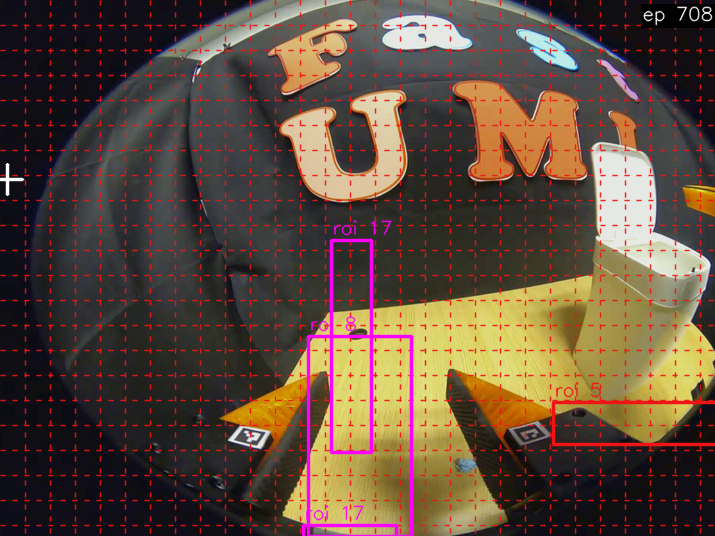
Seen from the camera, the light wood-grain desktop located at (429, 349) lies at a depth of 450 mm.
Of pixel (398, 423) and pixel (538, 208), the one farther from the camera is pixel (538, 208).
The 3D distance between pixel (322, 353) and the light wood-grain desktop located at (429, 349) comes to 245 mm.
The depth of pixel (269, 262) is 601 mm.
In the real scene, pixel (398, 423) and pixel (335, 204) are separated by 518 mm, point to point.
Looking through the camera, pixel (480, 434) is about 67 mm away.
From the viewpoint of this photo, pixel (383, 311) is 633 mm away.
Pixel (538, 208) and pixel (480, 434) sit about 575 mm from each other.
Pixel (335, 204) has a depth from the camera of 537 mm.
